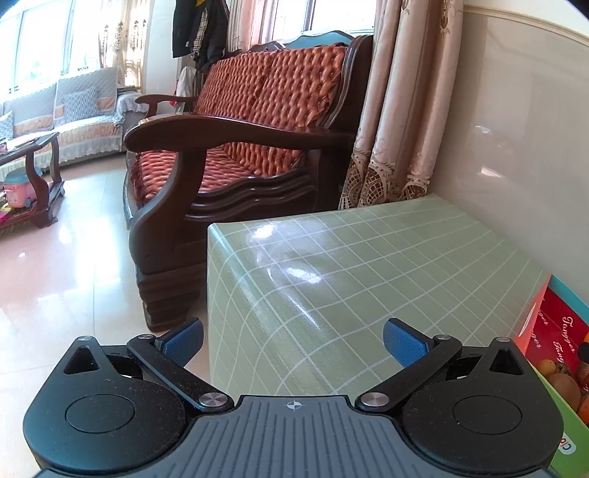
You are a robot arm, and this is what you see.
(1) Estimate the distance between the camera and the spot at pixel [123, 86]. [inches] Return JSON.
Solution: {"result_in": 84.8}
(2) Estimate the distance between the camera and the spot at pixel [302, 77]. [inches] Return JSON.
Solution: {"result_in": 30.7}
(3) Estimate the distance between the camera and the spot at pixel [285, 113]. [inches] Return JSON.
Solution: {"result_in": 32.8}
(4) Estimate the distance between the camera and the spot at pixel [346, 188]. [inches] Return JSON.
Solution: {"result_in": 27.3}
